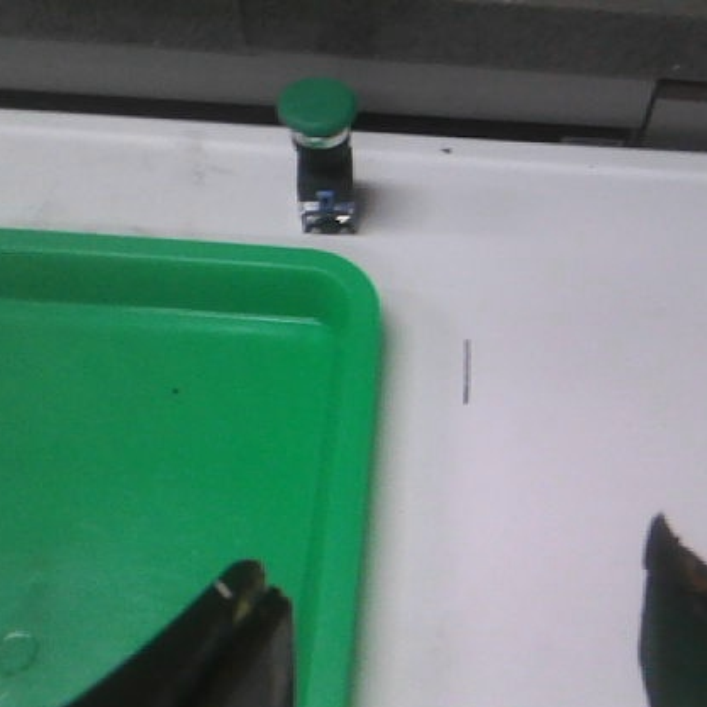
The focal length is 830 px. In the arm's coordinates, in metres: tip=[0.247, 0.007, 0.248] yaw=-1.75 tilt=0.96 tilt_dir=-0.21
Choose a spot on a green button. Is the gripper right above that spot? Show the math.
Green button: pixel (319, 105)
Spot straight below the gripper: below the image
Offset right in the image ≈ -0.058 m
Offset up in the image ≈ 0.296 m
Image right, in the arm's axes = (cos(yaw), sin(yaw)) = (cos(-1.75), sin(-1.75)) = (-0.178, -0.984)
Image up, in the arm's axes = (-sin(yaw), cos(yaw)) = (0.984, -0.178)
Move = offset right × image right + offset up × image up = -0.058 × (-0.178, -0.984) + 0.296 × (0.984, -0.178) = (0.302, 0.004) m
Goal = tip + move = (0.247, 0.007) + (0.302, 0.004) = (0.549, 0.011) m
Distance to move = √(0.302² + 0.004²) = 0.302 m
Lined up (within 0.02 m)? 0.302 ≥ 0.02, so no
